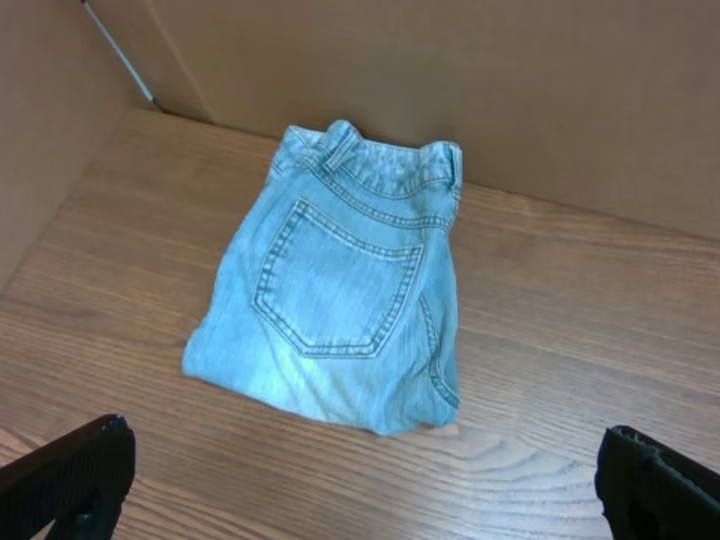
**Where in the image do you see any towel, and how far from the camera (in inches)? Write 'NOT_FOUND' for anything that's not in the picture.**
NOT_FOUND

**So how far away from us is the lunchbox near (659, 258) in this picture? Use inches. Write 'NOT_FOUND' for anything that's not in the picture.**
NOT_FOUND

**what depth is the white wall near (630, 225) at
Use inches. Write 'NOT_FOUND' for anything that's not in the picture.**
NOT_FOUND

